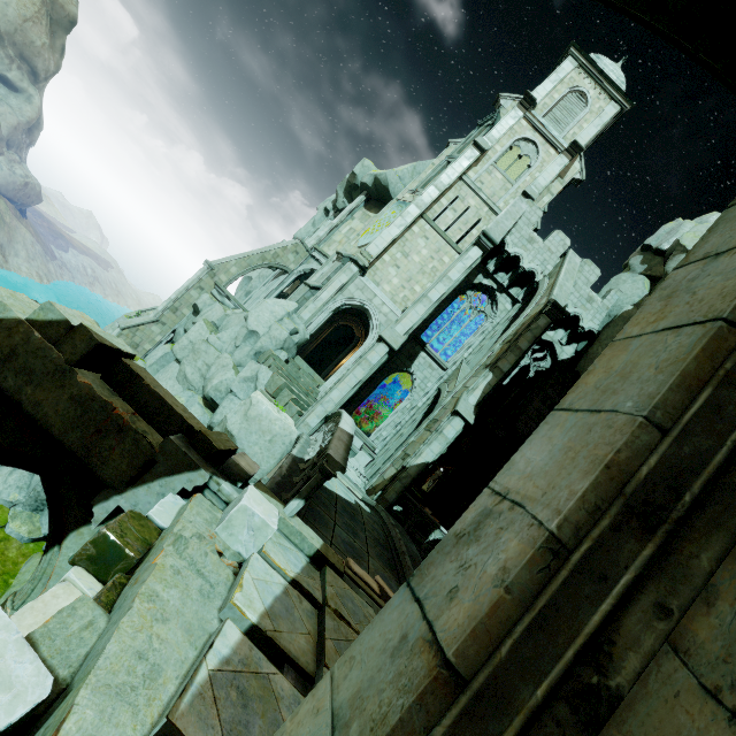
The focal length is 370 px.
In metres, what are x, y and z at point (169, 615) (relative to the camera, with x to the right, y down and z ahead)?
(-1.45, 1.81, 2.68)

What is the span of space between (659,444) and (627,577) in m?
0.40

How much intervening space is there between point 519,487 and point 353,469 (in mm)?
18043

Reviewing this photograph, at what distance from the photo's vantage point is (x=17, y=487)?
14227 millimetres

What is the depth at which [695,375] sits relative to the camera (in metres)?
1.18

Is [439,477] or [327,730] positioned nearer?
[327,730]

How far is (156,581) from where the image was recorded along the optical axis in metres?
2.84

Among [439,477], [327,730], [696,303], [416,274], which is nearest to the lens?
[327,730]

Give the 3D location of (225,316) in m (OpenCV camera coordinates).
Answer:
(-8.29, -2.99, 21.47)

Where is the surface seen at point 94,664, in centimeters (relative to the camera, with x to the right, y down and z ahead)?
(-153, 166, 206)

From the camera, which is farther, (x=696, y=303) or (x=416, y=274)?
(x=416, y=274)

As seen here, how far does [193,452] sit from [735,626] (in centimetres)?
500

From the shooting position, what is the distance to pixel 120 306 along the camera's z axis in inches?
2739

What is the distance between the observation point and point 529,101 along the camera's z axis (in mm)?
22625

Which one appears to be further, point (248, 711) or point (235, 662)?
point (235, 662)

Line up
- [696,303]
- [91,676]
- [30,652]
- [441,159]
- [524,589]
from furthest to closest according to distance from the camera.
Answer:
[441,159]
[91,676]
[30,652]
[696,303]
[524,589]

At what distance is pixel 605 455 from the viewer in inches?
45.6

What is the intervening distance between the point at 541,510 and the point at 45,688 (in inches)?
93.8

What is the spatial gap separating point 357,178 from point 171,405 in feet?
94.1

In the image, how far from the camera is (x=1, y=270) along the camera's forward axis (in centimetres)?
4041

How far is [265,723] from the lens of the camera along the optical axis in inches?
85.9

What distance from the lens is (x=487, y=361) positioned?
16859 mm

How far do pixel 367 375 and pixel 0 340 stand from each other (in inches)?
437
